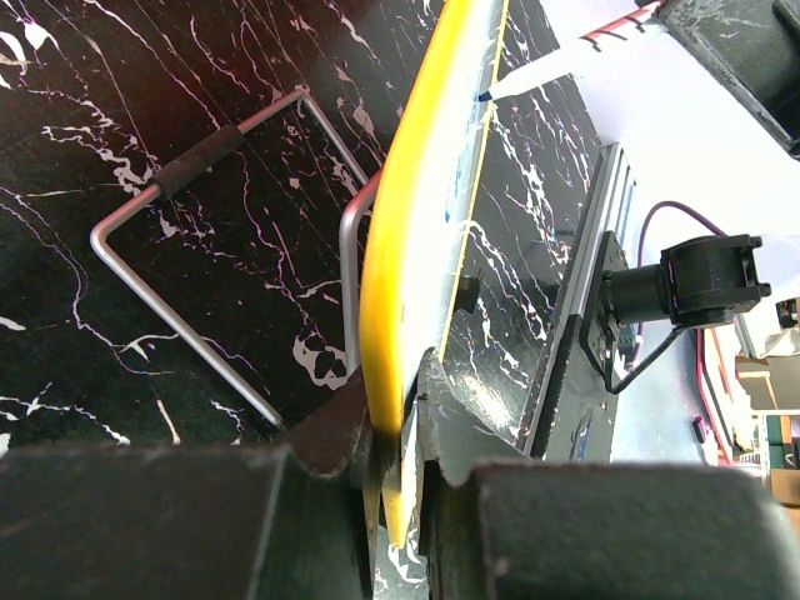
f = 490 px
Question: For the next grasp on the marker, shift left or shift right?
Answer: right

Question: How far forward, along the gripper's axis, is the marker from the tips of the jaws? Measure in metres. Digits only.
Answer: 0.093

